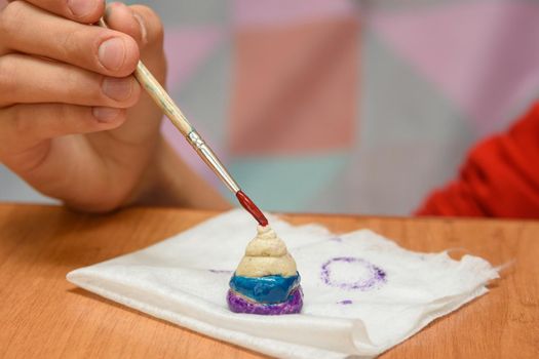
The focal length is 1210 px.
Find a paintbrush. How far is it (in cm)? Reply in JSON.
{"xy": [192, 135], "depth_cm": 46.2}
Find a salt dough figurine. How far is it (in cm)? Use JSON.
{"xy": [266, 278], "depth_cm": 43.5}
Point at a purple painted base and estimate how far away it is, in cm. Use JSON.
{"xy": [266, 309], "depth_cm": 43.3}
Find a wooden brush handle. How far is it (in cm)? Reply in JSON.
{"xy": [159, 95], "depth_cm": 46.3}
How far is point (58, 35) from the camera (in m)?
0.467
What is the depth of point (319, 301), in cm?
45.1
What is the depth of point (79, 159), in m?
0.561
